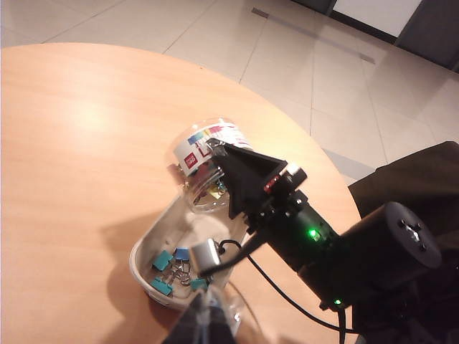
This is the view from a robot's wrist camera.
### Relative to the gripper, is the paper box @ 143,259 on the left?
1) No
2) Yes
2

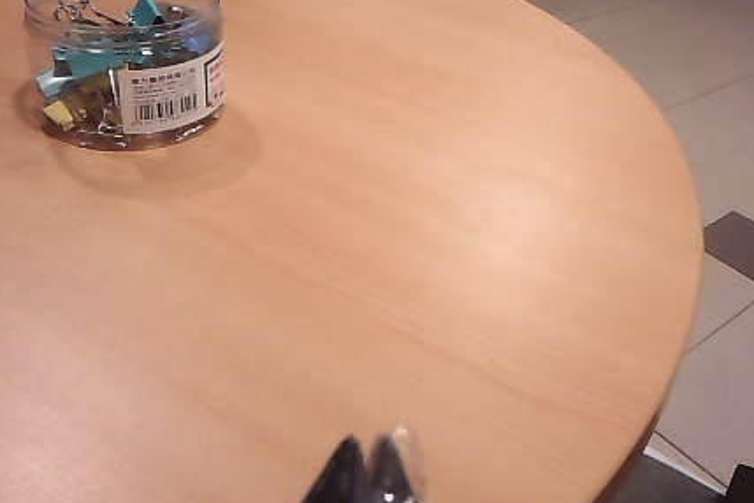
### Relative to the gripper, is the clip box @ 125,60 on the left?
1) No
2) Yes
2

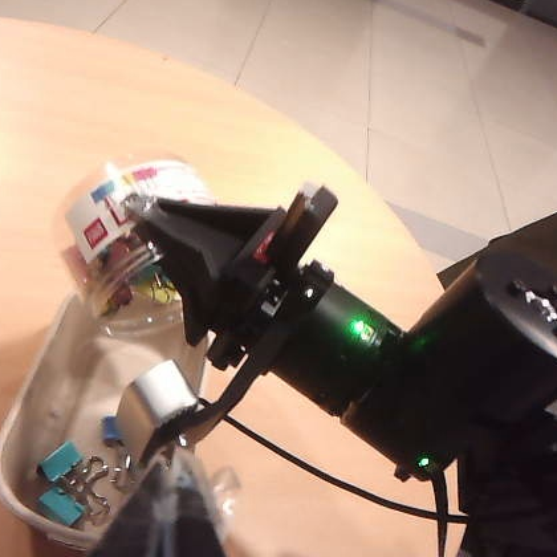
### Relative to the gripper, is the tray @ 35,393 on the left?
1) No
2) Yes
2

